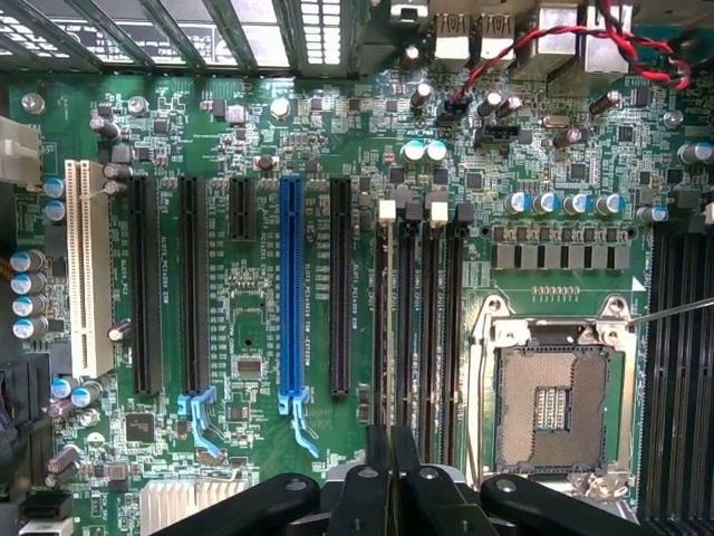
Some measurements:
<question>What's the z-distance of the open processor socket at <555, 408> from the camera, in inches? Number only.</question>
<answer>7.9</answer>
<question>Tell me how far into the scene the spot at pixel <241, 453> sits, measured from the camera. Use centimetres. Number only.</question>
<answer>19.6</answer>
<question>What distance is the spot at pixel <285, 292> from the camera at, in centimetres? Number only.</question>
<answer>18.5</answer>
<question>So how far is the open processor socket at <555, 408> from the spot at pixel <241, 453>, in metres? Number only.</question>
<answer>0.144</answer>
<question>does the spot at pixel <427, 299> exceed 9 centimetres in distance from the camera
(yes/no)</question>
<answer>yes</answer>
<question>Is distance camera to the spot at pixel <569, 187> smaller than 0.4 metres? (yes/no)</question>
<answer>yes</answer>
